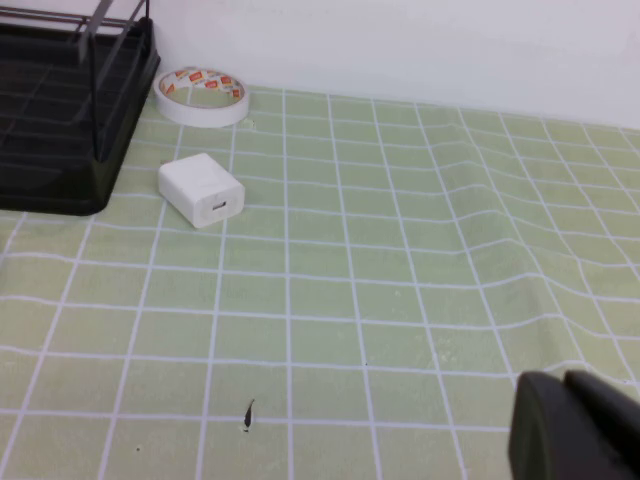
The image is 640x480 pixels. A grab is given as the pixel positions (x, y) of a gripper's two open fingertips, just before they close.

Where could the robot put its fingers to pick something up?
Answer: [[157, 221], [244, 181]]

